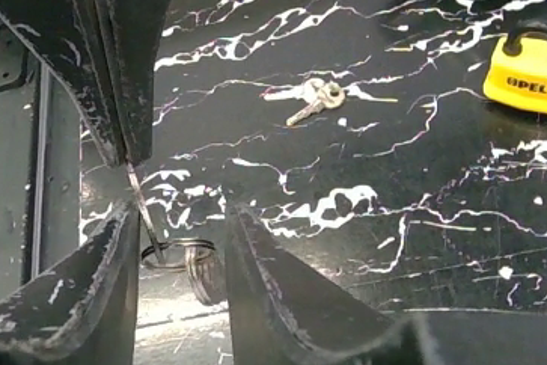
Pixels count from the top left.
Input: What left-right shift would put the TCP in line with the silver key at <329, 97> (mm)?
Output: right 101 millimetres
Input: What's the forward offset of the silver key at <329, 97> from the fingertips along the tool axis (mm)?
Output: approx. 204 millimetres
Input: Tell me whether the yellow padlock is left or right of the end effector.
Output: right
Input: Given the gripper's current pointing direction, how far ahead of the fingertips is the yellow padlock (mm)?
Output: approx. 164 millimetres
